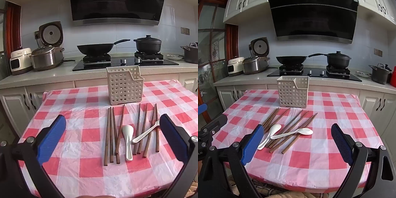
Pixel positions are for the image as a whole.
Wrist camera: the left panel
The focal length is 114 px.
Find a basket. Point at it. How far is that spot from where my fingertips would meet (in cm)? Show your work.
Where the fingertips would meet: pixel (112, 113), depth ≈ 13.1 cm
Basket: pixel (124, 88), depth ≈ 46.2 cm
Forward = object depth - fingertip depth = 46.2 - 13.1 = 33.1 cm
Right of the fingertips ≈ 4.9 cm
Down from the fingertips ≈ -1.7 cm
Straight-line distance = sqrt(forward^2 + right^2 + down^2) = sqrt(33.1^2 + 4.9^2 + (-1.7)^2) = 33.5 cm
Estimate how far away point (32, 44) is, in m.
1.029
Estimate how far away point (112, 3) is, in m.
0.857
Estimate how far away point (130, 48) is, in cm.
122.6
